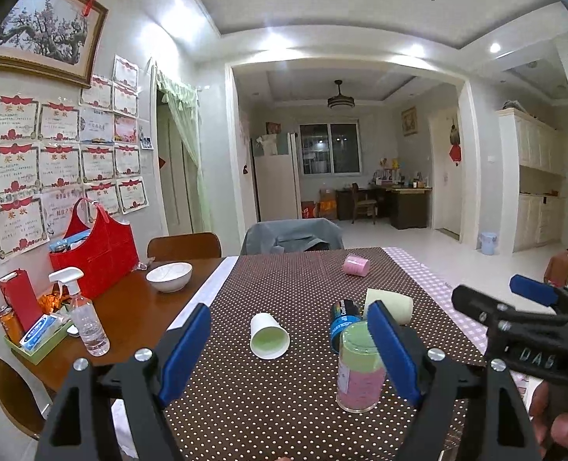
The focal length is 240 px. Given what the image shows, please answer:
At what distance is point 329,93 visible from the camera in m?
4.122

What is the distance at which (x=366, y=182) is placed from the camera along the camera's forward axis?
5132 mm

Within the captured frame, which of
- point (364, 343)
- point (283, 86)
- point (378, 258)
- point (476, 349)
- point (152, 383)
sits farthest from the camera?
point (283, 86)

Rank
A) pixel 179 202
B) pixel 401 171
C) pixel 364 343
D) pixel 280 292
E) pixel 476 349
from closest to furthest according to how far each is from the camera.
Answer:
pixel 364 343
pixel 476 349
pixel 280 292
pixel 179 202
pixel 401 171

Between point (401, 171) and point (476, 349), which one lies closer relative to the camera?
point (476, 349)

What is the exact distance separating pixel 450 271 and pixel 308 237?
1910 mm

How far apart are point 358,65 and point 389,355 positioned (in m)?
3.148

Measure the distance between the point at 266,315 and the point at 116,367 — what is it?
1.390 feet

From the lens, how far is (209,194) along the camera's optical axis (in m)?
2.501

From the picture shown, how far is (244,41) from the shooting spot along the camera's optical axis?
1.932 metres

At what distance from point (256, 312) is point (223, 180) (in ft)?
7.011

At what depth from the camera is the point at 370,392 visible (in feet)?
0.821

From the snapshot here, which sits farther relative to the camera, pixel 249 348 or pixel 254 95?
pixel 254 95

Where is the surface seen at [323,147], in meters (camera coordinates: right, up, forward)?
(0.866, 1.842, 5.051)

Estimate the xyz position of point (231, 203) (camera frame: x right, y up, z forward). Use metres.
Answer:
(-0.565, 0.288, 2.547)

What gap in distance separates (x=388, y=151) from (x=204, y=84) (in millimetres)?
4195

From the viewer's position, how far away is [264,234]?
1228 millimetres

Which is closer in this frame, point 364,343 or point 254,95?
point 364,343

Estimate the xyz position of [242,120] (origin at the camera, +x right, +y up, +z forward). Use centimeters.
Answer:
(-60.7, 161.9, 325.4)

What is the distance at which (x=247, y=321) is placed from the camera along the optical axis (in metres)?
0.537

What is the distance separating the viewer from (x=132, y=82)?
1.132 meters

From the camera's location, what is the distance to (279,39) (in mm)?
1943

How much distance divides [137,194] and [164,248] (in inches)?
18.13
